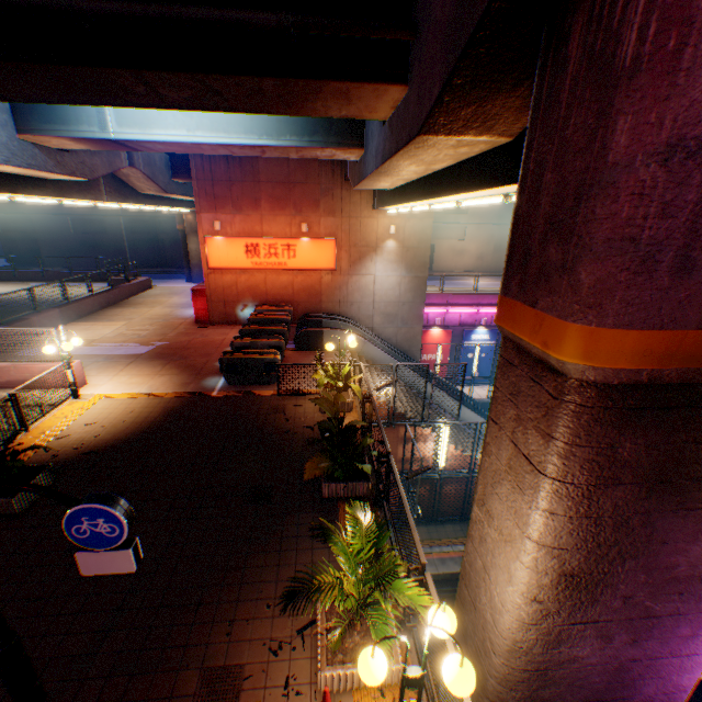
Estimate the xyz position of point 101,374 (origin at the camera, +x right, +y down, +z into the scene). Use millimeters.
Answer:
(-9431, 891, 13266)

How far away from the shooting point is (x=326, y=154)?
447 inches

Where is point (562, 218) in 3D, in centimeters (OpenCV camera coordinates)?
(173, -108, 287)

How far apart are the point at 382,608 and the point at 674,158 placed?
512 centimetres

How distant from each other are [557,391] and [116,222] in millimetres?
48281

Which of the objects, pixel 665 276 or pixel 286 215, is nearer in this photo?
pixel 665 276

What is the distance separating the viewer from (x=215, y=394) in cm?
1196

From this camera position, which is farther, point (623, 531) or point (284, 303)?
point (284, 303)

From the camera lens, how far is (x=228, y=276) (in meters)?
18.9

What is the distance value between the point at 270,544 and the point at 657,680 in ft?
19.2

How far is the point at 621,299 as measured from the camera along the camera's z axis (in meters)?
2.62

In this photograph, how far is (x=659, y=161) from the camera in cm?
230

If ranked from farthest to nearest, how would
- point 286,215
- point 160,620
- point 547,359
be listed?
point 286,215 > point 160,620 > point 547,359

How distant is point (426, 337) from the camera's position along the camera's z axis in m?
25.6

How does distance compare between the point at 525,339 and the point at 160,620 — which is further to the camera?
the point at 160,620

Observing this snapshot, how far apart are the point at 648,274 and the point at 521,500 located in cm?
246

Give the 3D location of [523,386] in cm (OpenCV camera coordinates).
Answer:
(179, 37, 364)

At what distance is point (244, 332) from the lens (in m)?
15.6

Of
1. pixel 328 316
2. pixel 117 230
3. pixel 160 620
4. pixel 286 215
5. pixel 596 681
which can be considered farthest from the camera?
pixel 117 230

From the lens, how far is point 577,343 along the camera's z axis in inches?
111

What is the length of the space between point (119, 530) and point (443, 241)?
45445mm

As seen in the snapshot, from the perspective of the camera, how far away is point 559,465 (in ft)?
10.7

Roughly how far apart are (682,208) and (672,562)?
3.69 m
